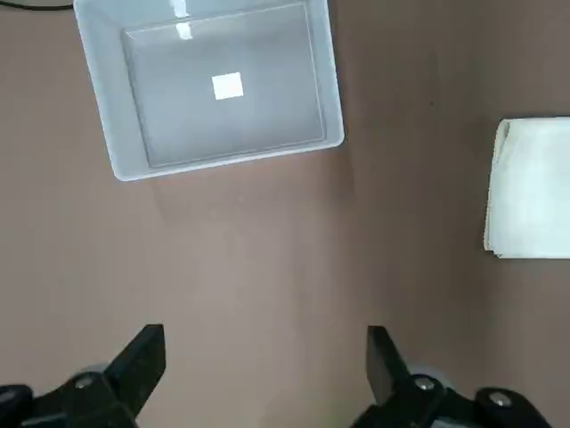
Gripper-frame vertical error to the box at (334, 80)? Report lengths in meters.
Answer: Go 0.193m up.
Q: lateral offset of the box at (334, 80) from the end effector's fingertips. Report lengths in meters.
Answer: That's 0.066m right.
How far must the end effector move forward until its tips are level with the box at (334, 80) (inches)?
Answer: Roughly 12.9in ahead of the tips.
